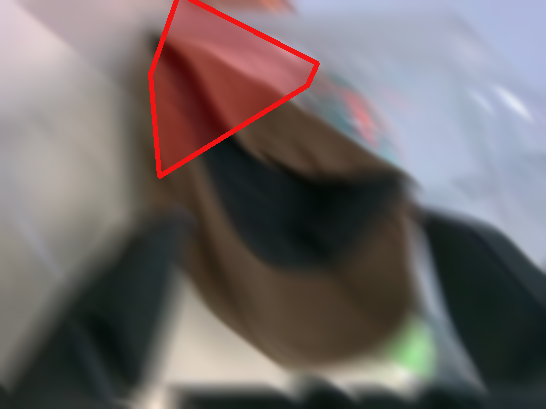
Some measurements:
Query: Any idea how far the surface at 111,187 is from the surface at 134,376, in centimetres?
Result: 9.4 centimeters
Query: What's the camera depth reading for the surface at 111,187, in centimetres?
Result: 14.3 centimeters
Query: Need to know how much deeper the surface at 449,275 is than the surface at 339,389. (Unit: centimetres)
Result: 2.7 centimeters
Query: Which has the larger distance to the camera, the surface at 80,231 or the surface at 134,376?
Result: the surface at 80,231
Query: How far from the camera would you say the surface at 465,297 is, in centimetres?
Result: 8.1 centimeters
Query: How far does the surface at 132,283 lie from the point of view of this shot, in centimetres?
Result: 6.6 centimeters
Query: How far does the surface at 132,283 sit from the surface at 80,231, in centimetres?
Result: 7.2 centimeters
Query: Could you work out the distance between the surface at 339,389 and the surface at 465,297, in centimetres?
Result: 4.1 centimeters
